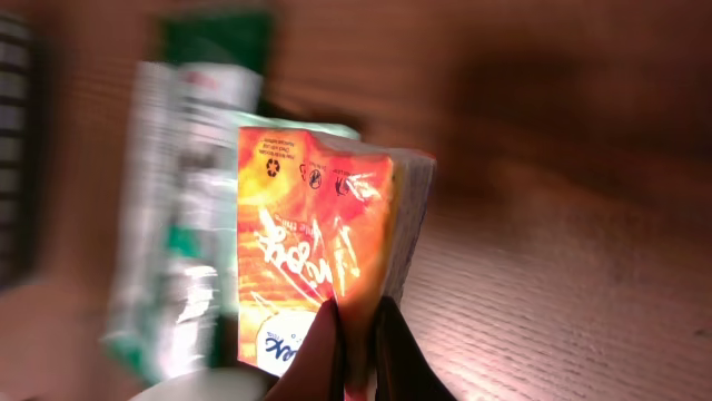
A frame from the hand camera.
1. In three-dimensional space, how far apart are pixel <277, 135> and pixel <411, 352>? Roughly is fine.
63mm
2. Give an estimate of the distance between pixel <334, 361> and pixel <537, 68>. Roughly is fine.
140mm
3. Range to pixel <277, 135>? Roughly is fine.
97mm
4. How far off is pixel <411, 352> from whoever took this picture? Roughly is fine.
66mm
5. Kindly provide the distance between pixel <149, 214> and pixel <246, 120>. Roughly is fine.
133mm
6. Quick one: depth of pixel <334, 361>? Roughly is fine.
67mm
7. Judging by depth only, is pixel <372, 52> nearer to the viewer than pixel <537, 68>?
no
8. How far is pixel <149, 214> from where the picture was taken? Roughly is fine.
290mm
